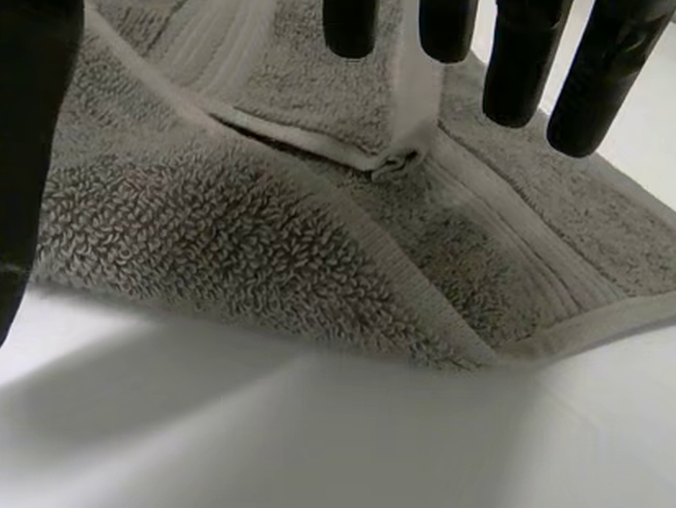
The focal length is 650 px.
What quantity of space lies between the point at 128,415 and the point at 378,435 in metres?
0.052

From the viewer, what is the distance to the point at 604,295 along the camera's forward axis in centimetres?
19.3

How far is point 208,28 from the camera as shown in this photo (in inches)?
9.77

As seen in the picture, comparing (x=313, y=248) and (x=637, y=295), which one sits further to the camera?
(x=637, y=295)

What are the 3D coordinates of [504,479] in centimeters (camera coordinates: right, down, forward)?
(3.5, 4.8, 13.5)

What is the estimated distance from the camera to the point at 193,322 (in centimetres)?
14.6

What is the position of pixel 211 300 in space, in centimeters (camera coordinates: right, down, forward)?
(-2.9, 1.1, 15.0)

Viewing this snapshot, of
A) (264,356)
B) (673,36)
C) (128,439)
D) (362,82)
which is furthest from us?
(673,36)

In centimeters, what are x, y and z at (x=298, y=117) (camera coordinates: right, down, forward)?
(-1.3, -4.4, 21.3)

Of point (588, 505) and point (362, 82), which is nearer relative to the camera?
point (588, 505)

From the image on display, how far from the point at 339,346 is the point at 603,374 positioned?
0.233 ft

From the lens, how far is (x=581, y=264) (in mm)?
202

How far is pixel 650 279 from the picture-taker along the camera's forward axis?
8.13 inches

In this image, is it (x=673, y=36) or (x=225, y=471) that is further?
(x=673, y=36)

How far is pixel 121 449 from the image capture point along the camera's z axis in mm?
117

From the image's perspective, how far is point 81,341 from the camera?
0.436 ft

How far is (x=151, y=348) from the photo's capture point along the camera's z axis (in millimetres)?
137

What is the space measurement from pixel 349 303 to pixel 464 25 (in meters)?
0.075

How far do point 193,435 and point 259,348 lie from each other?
2.8 cm

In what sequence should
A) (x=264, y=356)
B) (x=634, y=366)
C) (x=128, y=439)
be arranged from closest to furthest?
(x=128, y=439) → (x=264, y=356) → (x=634, y=366)

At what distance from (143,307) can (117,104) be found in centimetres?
7.4

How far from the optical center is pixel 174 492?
0.374ft

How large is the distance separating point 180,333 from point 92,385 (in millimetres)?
23
